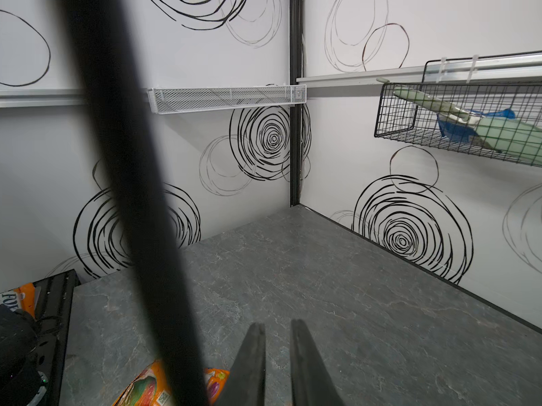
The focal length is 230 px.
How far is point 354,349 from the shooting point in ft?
1.281

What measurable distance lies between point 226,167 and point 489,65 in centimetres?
65.6

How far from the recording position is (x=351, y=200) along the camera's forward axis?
75.5cm

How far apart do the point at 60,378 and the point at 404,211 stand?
0.779 m

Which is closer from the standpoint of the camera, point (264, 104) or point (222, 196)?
point (264, 104)

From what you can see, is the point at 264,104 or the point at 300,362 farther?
the point at 264,104

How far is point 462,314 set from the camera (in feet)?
1.444

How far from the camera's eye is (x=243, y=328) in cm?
43.4

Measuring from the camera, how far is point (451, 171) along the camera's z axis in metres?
0.504

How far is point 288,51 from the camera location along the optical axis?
2.477ft

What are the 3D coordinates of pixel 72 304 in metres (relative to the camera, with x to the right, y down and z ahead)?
(-0.429, 0.206, 0.504)

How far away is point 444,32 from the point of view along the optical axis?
0.448m

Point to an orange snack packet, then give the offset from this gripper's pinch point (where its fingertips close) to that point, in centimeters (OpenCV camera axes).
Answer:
(145,386), offset (-16.9, 18.1, 21.5)

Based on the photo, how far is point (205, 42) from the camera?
613 millimetres

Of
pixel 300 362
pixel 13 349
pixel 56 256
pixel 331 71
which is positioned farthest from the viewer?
pixel 331 71

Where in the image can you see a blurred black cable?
(127,197)

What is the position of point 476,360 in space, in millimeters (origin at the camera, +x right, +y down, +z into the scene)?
(338, 242, 365)

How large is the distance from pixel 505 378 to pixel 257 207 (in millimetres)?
713

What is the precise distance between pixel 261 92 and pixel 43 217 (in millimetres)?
626
